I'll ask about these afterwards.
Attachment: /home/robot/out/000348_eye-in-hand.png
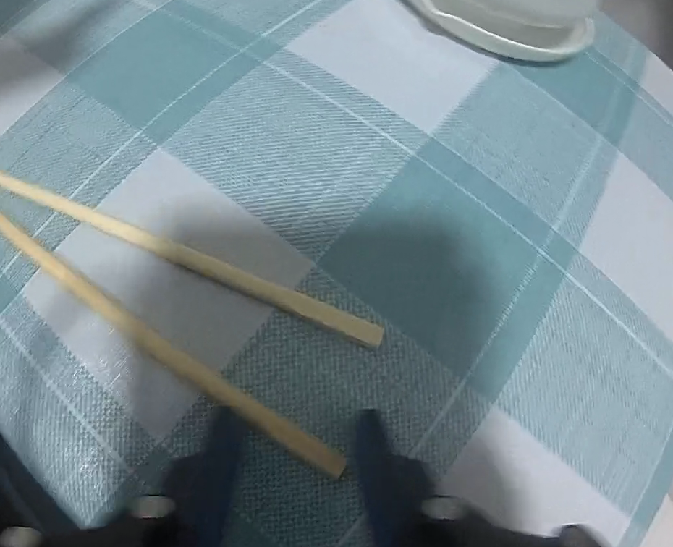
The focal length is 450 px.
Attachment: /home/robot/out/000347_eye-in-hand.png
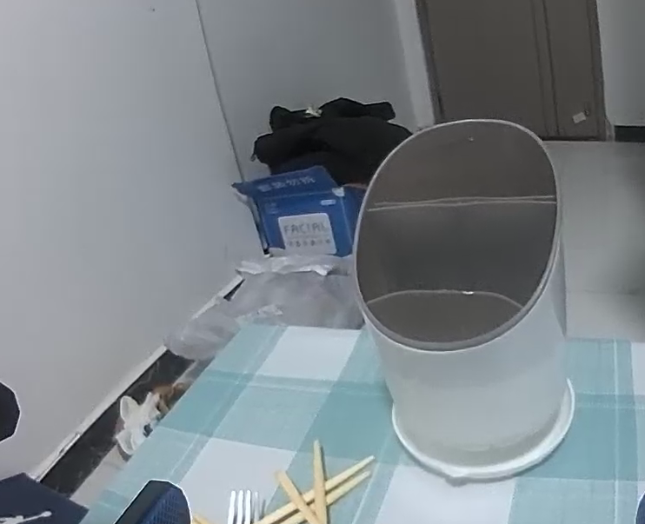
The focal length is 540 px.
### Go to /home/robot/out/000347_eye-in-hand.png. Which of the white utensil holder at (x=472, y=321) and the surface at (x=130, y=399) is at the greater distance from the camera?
surface at (x=130, y=399)

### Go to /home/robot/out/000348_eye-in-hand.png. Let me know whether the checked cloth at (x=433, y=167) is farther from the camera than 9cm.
yep

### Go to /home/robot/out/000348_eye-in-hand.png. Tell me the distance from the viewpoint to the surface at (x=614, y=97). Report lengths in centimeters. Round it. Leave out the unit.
19

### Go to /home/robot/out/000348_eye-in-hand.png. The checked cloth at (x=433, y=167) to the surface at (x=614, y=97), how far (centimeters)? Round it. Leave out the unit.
13

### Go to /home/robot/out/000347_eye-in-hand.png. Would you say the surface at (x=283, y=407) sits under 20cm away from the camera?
nope

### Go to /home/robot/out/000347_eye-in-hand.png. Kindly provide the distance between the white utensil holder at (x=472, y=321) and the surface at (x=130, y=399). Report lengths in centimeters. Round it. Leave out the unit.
94

